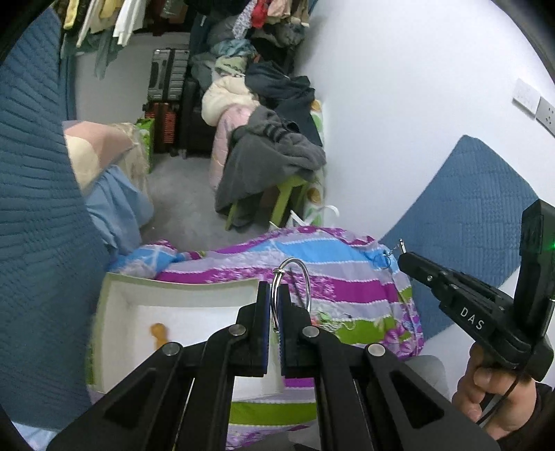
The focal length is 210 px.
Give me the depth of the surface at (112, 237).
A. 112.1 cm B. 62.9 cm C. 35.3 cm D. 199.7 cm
C
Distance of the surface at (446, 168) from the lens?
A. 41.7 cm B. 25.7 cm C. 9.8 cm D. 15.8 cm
A
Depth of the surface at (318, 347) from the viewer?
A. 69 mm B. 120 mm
A
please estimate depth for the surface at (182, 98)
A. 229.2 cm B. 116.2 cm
B
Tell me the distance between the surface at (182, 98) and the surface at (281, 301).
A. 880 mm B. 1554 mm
B
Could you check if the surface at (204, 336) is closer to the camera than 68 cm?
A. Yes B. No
A
